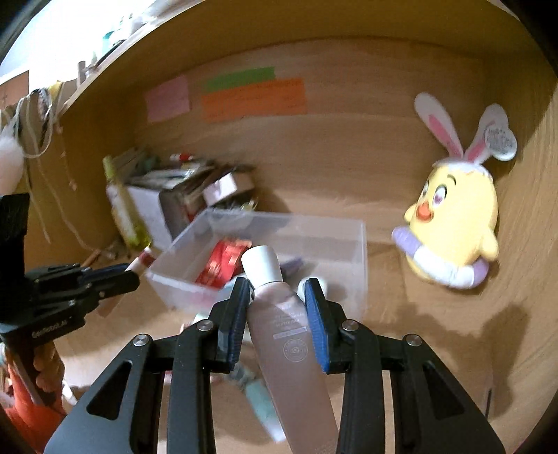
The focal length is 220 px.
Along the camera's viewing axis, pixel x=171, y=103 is 15 inches out.
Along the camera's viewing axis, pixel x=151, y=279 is 9 inches out.
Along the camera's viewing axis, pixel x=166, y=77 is 13 inches out.
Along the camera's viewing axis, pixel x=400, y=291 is 10 inches out.
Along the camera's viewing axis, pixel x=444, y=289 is 10 inches out.
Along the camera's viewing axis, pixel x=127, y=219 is 14 inches out.
